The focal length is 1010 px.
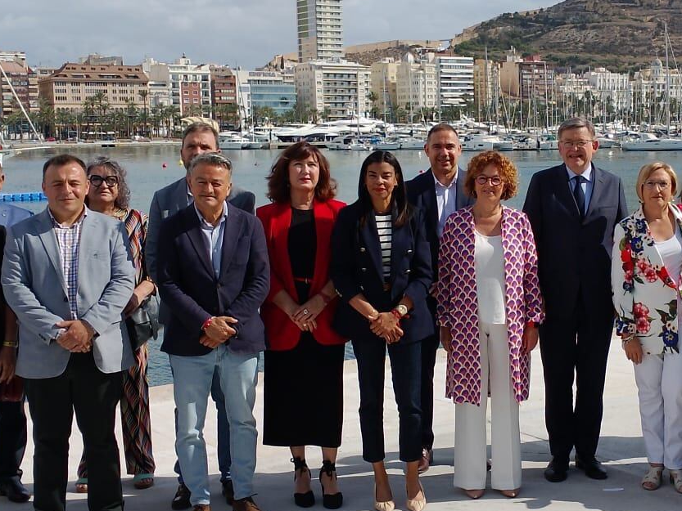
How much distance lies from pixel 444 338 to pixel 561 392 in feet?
2.45

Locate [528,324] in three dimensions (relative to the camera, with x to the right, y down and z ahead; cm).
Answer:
(98, 36, 520)

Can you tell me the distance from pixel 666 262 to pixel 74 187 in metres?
2.90

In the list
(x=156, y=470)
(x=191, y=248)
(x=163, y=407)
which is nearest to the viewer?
(x=191, y=248)

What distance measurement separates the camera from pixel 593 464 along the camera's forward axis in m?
5.39

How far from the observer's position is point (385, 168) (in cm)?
496

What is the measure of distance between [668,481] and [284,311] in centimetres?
223

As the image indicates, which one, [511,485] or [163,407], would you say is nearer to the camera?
[511,485]

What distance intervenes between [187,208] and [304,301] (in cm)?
75

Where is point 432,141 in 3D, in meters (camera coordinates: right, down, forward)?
(0.53, -0.66, 5.79)

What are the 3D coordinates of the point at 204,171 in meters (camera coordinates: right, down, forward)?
(-0.65, -0.41, 4.97)

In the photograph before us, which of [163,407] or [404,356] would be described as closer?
[404,356]

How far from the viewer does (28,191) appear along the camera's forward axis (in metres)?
52.5

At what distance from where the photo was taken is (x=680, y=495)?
501 centimetres

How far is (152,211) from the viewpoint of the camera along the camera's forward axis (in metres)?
5.66

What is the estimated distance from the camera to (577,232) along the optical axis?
5.38 m

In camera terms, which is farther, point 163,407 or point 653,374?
point 163,407

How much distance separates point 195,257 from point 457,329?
1.36 m

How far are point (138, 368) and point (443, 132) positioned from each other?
2.14 m

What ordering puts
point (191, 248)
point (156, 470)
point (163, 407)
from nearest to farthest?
point (191, 248), point (156, 470), point (163, 407)

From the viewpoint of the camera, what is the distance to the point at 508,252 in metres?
5.06

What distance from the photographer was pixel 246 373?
5.02m

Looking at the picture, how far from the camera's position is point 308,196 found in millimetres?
5221
